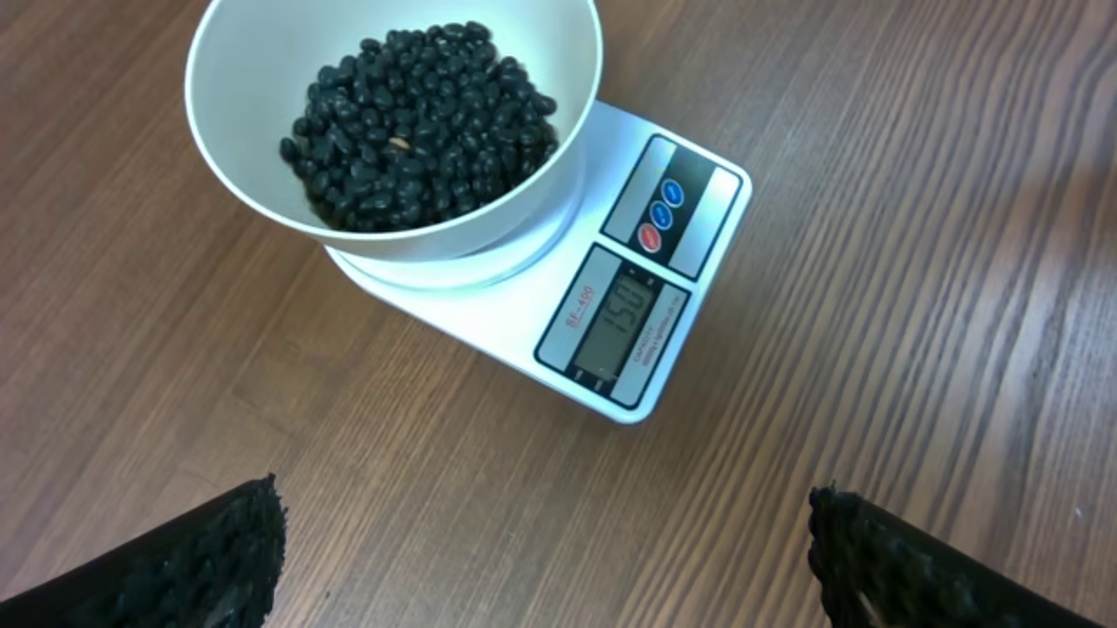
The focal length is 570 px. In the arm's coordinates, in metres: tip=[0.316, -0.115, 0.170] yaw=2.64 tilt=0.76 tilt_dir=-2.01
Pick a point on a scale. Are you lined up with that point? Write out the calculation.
Scale: at (688, 262)
Spot straight below the gripper: (578, 501)
Offset right in the picture ≈ 0.056 m
Offset up in the picture ≈ 0.116 m
Picture right, in the arm's axes = (cos(yaw), sin(yaw)) = (cos(2.64), sin(2.64)) = (-0.877, 0.481)
Picture up, in the arm's axes = (-sin(yaw), cos(yaw)) = (-0.481, -0.877)
Move = offset right * picture right + offset up * picture up = 0.056 * (-0.877, 0.481) + 0.116 * (-0.481, -0.877) = (-0.105, -0.075) m
New position = tip + move = (0.316, -0.115) + (-0.105, -0.075) = (0.211, -0.190) m
Length of the move = sqrt((-0.105)^2 + (-0.075)^2) = 0.129 m
Lined up (within 0.02 m)? 0.129 >= 0.02, so no
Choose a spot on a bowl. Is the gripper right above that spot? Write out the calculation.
Bowl: at (236, 166)
Spot straight below the gripper: (578, 501)
Offset right in the picture ≈ -0.137 m
Offset up in the picture ≈ 0.127 m
Picture right, in the arm's axes = (cos(yaw), sin(yaw)) = (cos(2.64), sin(2.64)) = (-0.877, 0.481)
Picture up, in the arm's axes = (-sin(yaw), cos(yaw)) = (-0.481, -0.877)
Move = offset right * picture right + offset up * picture up = -0.137 * (-0.877, 0.481) + 0.127 * (-0.481, -0.877) = (0.059, -0.177) m
New position = tip + move = (0.316, -0.115) + (0.059, -0.177) = (0.375, -0.292) m
Length of the move = sqrt(0.059^2 + (-0.177)^2) = 0.187 m
Lined up (within 0.02 m)? 0.187 >= 0.02, so no
